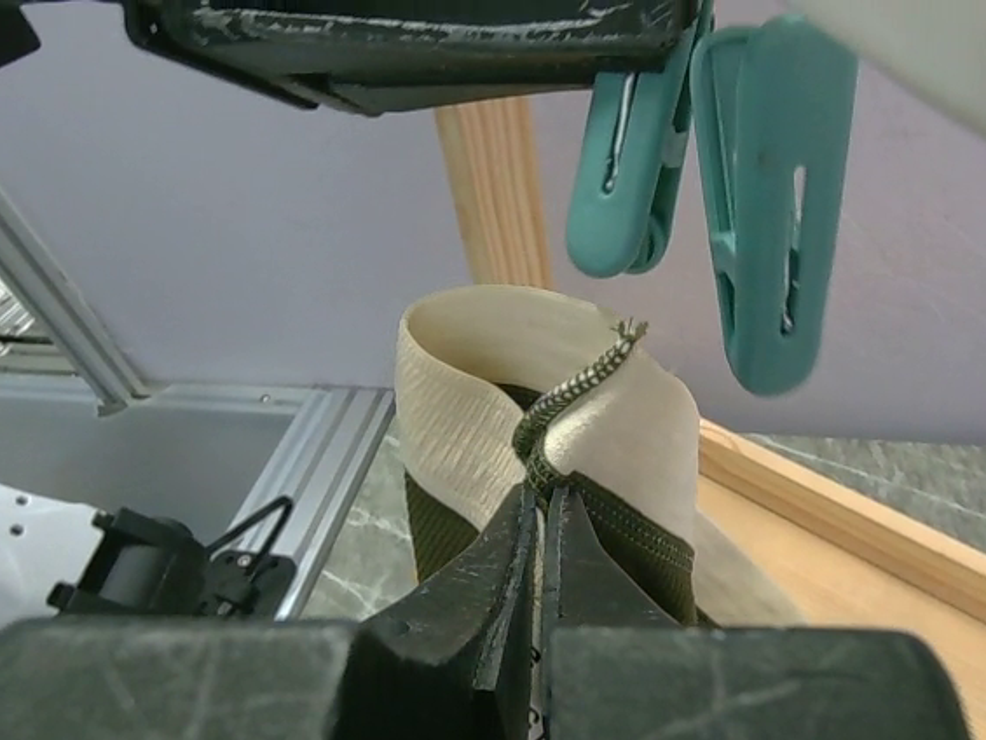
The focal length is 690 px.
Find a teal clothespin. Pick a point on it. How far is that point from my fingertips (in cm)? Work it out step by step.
Where the fingertips would meet: at (545, 500), depth ≈ 14.9 cm
Teal clothespin: at (639, 114), depth ≈ 11.7 cm
Forward = object depth - fingertip depth = 11.7 - 14.9 = -3.2 cm
Right of the fingertips ≈ 1.7 cm
Down from the fingertips ≈ -7.0 cm
Total distance = √(forward² + right² + down²) = √((-3.2)² + 1.7² + (-7.0)²) = 7.9 cm
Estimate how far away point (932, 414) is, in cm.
57.2
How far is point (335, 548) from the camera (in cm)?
55.5
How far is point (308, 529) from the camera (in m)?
0.563
